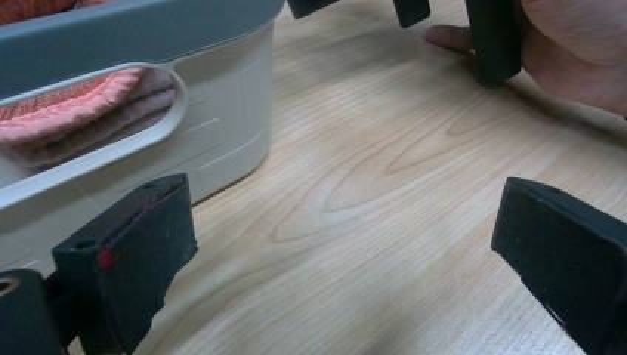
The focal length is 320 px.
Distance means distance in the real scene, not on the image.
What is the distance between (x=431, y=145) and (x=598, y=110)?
12.3 centimetres

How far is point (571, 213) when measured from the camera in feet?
0.22

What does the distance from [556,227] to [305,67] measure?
0.594 ft

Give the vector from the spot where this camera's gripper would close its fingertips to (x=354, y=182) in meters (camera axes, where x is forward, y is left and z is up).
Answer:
(0.045, -0.010, 0.005)

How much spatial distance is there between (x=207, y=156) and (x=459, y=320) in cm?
11.5

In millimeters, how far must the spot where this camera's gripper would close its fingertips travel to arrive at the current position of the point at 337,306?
42

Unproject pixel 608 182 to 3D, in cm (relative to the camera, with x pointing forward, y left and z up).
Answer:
(16.6, -15.4, -0.3)

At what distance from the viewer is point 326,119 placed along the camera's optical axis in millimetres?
186

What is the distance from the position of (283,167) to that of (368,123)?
0.06 m

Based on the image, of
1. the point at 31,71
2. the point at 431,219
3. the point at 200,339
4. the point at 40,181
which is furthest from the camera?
the point at 431,219

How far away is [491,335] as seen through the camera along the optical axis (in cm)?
11.8

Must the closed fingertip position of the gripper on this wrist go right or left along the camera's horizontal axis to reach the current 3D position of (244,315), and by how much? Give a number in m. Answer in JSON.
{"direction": "left", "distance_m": 0.035}

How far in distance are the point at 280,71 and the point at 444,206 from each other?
0.437 ft

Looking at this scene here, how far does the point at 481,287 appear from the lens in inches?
5.08

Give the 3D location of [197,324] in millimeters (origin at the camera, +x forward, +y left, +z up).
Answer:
(115, 42, -53)

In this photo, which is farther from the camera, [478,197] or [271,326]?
[478,197]

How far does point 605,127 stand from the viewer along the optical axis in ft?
0.64

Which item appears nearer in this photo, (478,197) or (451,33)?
(478,197)

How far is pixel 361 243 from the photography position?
0.455 feet

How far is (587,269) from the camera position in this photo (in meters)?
0.06

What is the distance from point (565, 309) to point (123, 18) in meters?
0.12

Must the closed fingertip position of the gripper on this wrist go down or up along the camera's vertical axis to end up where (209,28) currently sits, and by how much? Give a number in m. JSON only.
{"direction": "up", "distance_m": 0.048}

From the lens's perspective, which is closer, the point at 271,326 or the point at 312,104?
the point at 271,326

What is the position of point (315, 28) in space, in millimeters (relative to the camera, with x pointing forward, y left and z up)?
(250, -2, 116)

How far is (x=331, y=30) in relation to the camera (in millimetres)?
250

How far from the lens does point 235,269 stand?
129mm

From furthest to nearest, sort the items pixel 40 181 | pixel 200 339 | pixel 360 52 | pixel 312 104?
pixel 360 52 > pixel 312 104 > pixel 200 339 > pixel 40 181
